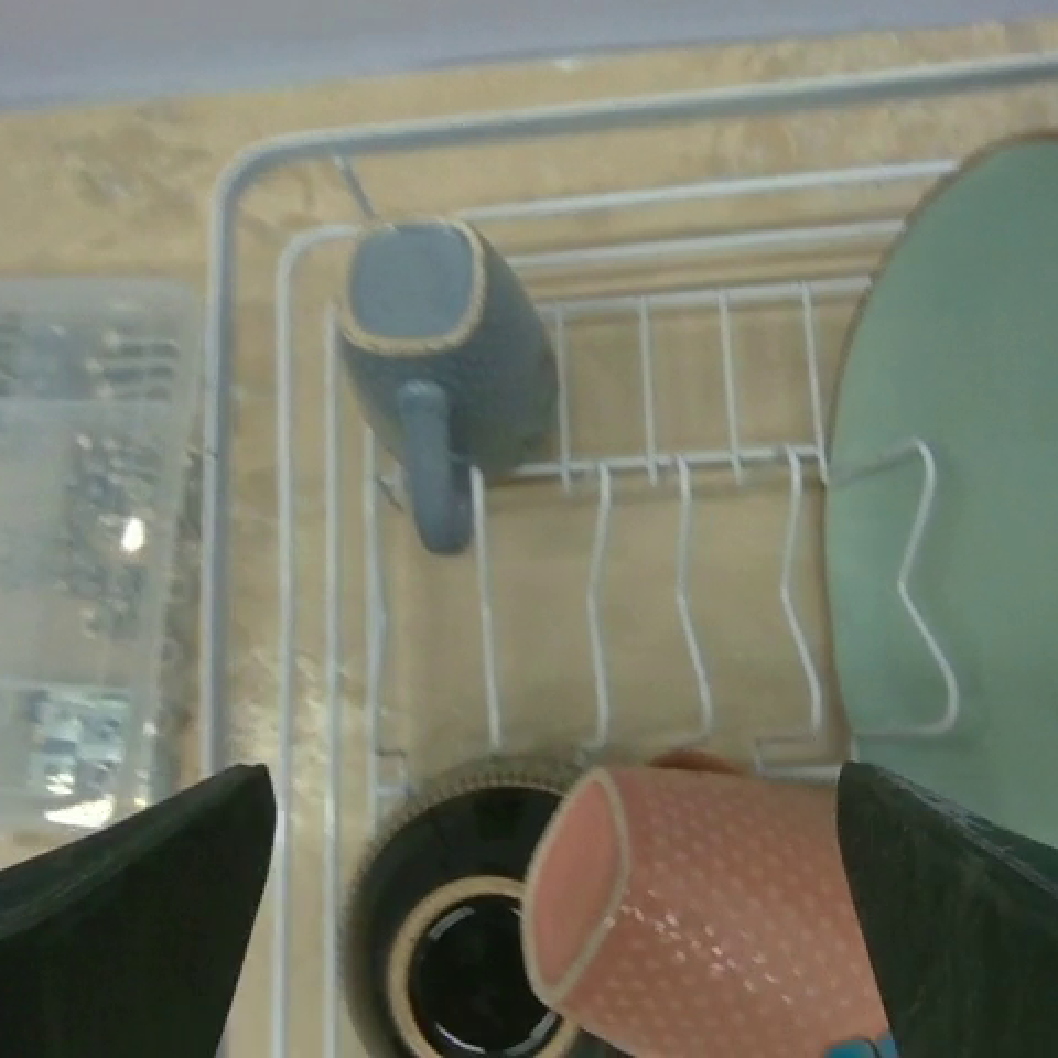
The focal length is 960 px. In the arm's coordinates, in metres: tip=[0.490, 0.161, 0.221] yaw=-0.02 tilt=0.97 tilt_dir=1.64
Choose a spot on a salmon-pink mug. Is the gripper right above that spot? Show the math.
Salmon-pink mug: pixel (697, 953)
Spot straight below the gripper: (603, 772)
Error right in the image ≈ 0.021 m
Error up in the image ≈ -0.039 m
Image right, in the arm's axes = (cos(yaw), sin(yaw)) = (cos(-0.02), sin(-0.02)) = (1.000, -0.020)
Image up, in the arm's axes = (-sin(yaw), cos(yaw)) = (0.020, 1.000)
Move = error right * image right + error up * image up = 0.021 * (1.000, -0.020) + (-0.039) * (0.020, 1.000) = (0.020, -0.039) m
Target = tip + move = (0.490, 0.161) + (0.020, -0.039) = (0.510, 0.122) m
Distance to move = sqrt(0.020^2 + (-0.039)^2) = 0.044 m
Lined up (within 0.02 m)? 0.044 >= 0.02, so no
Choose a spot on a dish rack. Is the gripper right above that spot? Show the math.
Dish rack: pixel (611, 638)
Spot straight below the gripper: (603, 772)
Error right in the image ≈ -0.006 m
Error up in the image ≈ 0.047 m
Image right, in the arm's axes = (cos(yaw), sin(yaw)) = (cos(-0.02), sin(-0.02)) = (1.000, -0.020)
Image up, in the arm's axes = (-sin(yaw), cos(yaw)) = (0.020, 1.000)
Move = error right * image right + error up * image up = -0.006 * (1.000, -0.020) + 0.047 * (0.020, 1.000) = (-0.005, 0.047) m
Target = tip + move = (0.490, 0.161) + (-0.005, 0.047) = (0.485, 0.208) m
Distance to move = sqrt((-0.005)^2 + 0.047^2) = 0.047 m
Lined up (within 0.02 m)? 0.047 >= 0.02, so no
